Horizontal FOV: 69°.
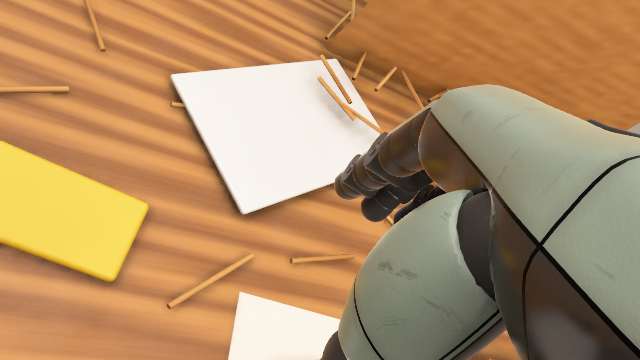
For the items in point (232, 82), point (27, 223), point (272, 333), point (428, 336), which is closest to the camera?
point (428, 336)

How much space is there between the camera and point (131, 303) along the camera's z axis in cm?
43.8

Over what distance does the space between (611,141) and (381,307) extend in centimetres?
5.0

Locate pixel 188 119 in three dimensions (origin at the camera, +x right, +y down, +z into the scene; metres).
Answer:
(-0.161, -0.074, 0.575)

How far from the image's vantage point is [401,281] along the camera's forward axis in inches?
3.59

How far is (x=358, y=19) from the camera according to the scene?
735 millimetres

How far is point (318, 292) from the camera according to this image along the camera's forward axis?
0.552m

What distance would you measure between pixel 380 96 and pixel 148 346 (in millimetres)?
552

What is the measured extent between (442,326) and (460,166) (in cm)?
3.5

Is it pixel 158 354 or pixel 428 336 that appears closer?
pixel 428 336

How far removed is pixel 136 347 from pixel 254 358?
4.50 inches

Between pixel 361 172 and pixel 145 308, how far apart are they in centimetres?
33.5

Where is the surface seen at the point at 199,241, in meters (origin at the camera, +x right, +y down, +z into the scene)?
(-0.129, 0.066, 0.505)

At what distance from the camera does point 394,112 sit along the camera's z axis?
81.2 centimetres

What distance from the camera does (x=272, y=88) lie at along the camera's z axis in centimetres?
65.9

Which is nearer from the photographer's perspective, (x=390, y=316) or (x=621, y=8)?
(x=390, y=316)

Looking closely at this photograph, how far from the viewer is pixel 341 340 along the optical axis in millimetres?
106

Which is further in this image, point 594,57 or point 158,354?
point 594,57

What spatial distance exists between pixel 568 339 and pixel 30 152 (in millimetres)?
508

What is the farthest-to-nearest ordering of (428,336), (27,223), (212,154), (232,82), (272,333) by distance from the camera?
(232,82) → (212,154) → (272,333) → (27,223) → (428,336)

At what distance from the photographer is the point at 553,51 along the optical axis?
78.0 centimetres

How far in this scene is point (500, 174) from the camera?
0.086 meters

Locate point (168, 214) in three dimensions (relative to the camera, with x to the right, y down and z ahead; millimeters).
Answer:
(-161, 37, 501)
